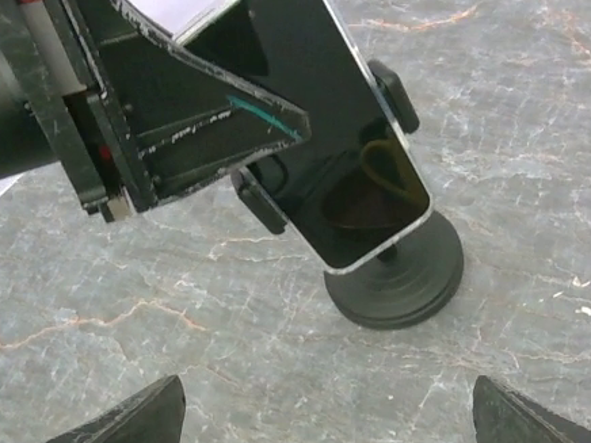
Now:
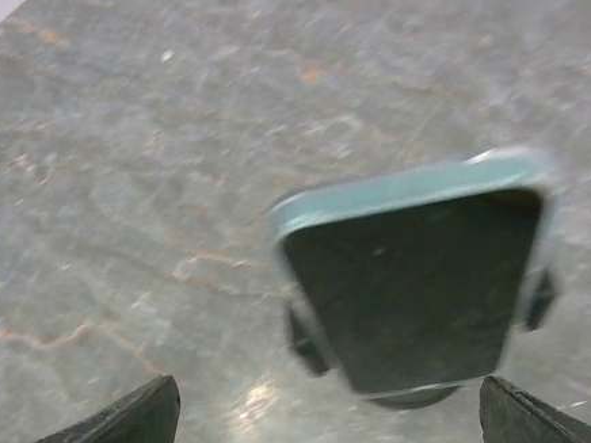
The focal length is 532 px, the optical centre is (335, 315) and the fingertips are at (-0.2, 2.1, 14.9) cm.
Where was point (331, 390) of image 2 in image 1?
[339, 319]
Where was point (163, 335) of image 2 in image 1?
[200, 300]
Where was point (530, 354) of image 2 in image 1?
[508, 264]
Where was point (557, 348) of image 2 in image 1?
[532, 255]
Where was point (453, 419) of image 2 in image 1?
[448, 322]
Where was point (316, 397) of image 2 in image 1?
[327, 325]
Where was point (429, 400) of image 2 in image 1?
[424, 315]
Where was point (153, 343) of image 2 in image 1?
[193, 307]
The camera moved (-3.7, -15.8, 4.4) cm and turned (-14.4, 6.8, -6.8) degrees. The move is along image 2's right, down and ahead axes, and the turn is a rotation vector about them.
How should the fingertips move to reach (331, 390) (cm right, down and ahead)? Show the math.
In image 1: (339, 319)
Lens distortion: small
Without the rotation = (339, 319) rotated by (14.4, -6.8, 6.8) degrees = (282, 179)
Shift in y = 179 - 390 = -211 px
Pixels from centre = 179 - 315 = -136 px
Depth = (focal length * move down - pixels from centre * move ahead) / shift = (532 * (-15.8) - (-136) * 4.4) / (-211) = (-8405.6 - (-598.4)) / (-211) = -7807.2 / (-211) = 37.0 cm
Right of the camera = (x - centre x) * depth / focal length = (331 - 335) * 37.0 / 532 = -0.3 cm
Down from the camera = (y - centre y) * depth / focal length = (390 - 315) * 37.0 / 532 = 5.2 cm
Offset = (right, down, depth) - fingertips = (-0.3, 5.2, 37.0) - (-0.2, 2.1, 14.9) = (-0.1, 3.1, 22.1) cm
Between the fingers? no
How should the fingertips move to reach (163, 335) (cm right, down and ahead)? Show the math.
In image 1: (200, 300)
Lens distortion: small
Without the rotation = (200, 300) rotated by (14.4, -6.8, 6.8) degrees = (134, 137)
Shift in y = 137 - 335 = -198 px
Pixels from centre = 137 - 315 = -178 px
Depth = (focal length * move down - pixels from centre * move ahead) / shift = (532 * (-15.8) - (-178) * 4.4) / (-198) = (-8405.6 - (-783.2)) / (-198) = -7622.4 / (-198) = 38.5 cm
Right of the camera = (x - centre x) * depth / focal length = (163 - 335) * 38.5 / 532 = -12.4 cm
Down from the camera = (y - centre y) * depth / focal length = (335 - 315) * 38.5 / 532 = 1.4 cm
Offset = (right, down, depth) - fingertips = (-12.4, 1.4, 38.5) - (-0.2, 2.1, 14.9) = (-12.2, -0.7, 23.6) cm
Between the fingers? no
